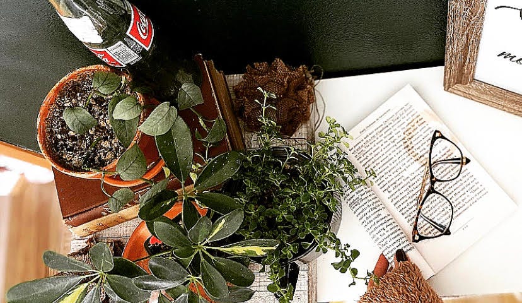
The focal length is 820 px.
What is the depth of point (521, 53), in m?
0.89
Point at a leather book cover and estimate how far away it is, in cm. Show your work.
Pixel: (89, 191)
Edge pixels: (66, 223), (229, 98)
Size in pixels = sqrt((229 - 66)^2 + (223 - 98)^2) = 205 px
Real size: about 23.6 cm
Distance = focal length * real size / size in pixels = 820 * 23.6 / 205 = 94.4 cm
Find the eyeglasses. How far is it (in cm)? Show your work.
Pixel: (434, 199)
Edge pixels: (427, 238), (447, 139)
Size in pixels = sqrt((447 - 427)^2 + (238 - 139)^2) = 101 px
Real size: about 12.0 cm
Distance = focal length * real size / size in pixels = 820 * 12.0 / 101 = 97.4 cm
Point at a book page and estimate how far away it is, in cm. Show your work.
Pixel: (406, 173)
Edge pixels: (373, 112), (476, 240)
Size in pixels = sqrt((476 - 373)^2 + (240 - 112)^2) = 164 px
Real size: about 19.9 cm
Distance = focal length * real size / size in pixels = 820 * 19.9 / 164 = 99.5 cm
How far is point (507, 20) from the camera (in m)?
0.85
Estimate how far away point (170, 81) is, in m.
0.89
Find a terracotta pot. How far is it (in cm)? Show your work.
Pixel: (111, 165)
Edge pixels: (48, 95), (142, 182)
Size in pixels = sqrt((142 - 48)^2 + (182 - 95)^2) = 128 px
Real size: about 13.4 cm
Distance = focal length * real size / size in pixels = 820 * 13.4 / 128 = 85.8 cm
